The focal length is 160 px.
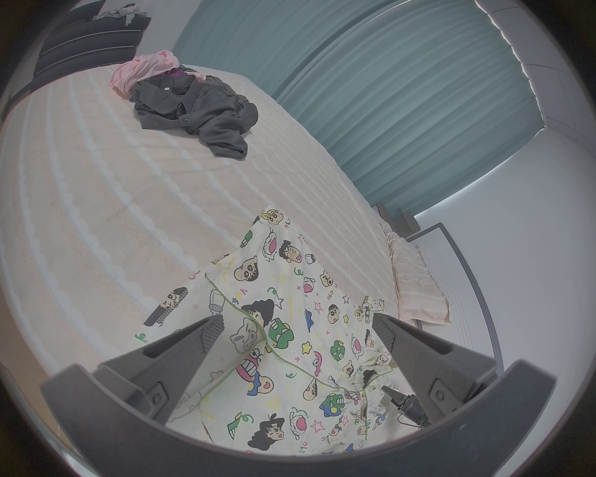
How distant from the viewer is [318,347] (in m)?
0.265

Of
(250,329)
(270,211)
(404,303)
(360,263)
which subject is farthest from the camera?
(404,303)

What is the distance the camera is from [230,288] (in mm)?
220

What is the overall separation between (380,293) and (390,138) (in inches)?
50.67

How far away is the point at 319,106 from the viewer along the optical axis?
43.39 inches

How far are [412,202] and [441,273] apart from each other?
871 millimetres

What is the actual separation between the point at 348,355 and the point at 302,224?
13.39 inches

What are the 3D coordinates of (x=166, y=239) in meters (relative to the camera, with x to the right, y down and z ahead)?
(-0.182, 0.001, 0.185)

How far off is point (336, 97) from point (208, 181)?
1.365 metres

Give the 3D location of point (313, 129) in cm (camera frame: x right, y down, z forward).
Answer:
(14.0, -95.9, 123.8)

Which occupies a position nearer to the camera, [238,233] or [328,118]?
[238,233]

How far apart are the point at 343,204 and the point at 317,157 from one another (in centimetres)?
32.7

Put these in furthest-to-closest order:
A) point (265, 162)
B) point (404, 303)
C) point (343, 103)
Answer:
point (343, 103) > point (404, 303) > point (265, 162)

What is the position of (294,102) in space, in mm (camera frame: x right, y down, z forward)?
(-25, -1161, 1115)

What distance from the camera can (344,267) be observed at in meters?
0.470

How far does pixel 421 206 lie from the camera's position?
1.429 m

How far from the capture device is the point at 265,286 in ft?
0.829

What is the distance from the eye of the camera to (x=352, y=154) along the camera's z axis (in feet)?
4.250

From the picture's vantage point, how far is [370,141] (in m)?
1.179

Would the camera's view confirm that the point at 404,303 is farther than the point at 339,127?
No

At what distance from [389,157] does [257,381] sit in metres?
1.648

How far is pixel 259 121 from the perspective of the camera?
570 mm

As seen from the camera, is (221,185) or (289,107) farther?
(289,107)
